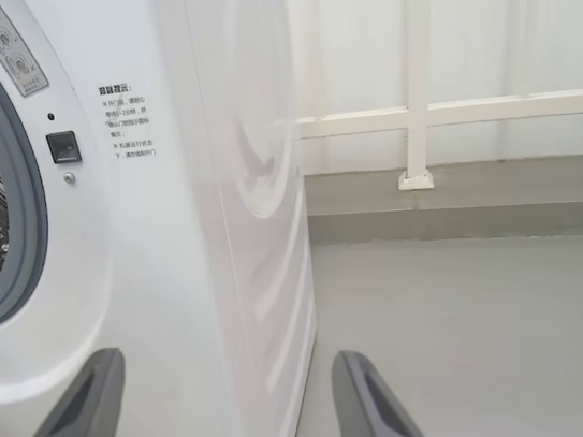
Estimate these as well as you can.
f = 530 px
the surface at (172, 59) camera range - 0.336 m.
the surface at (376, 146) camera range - 1.374 m.
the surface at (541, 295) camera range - 0.964 m.
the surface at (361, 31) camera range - 1.267 m.
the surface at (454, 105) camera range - 1.249 m.
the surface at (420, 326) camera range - 0.915 m.
